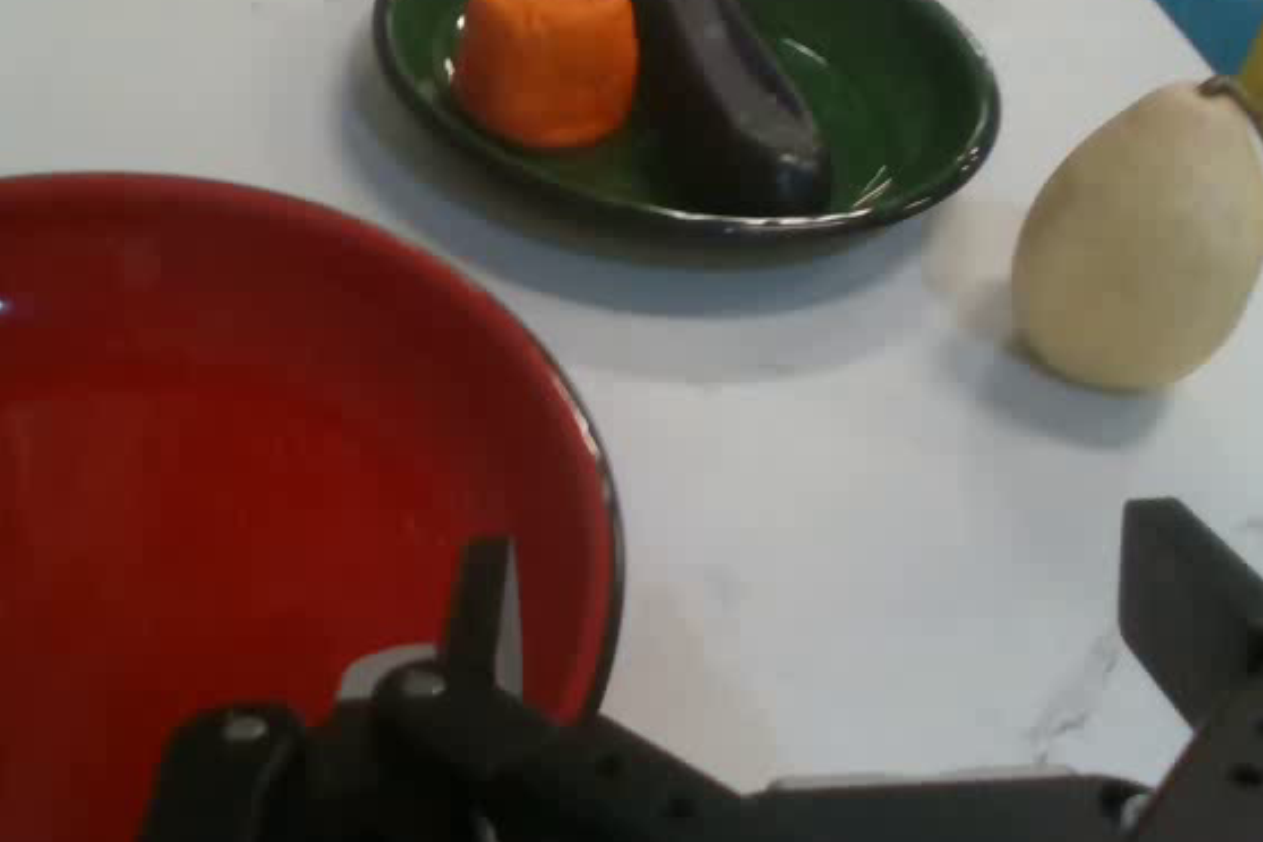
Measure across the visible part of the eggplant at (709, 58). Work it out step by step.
Real size ≈ 4.5 cm
Edges: (643, 92), (756, 35)
Size in the image = √((756 - 643)² + (92 - 35)²) = 127 px
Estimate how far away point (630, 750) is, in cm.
11.4
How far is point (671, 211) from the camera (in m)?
0.417
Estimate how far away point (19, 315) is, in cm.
37.4
